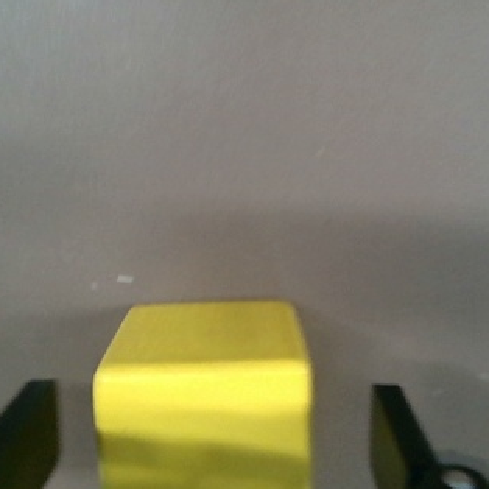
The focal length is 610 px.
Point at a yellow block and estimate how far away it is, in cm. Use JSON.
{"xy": [204, 427], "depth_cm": 13.3}
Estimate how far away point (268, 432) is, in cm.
13.3
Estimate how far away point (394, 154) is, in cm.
17.8
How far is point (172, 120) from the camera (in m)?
0.176
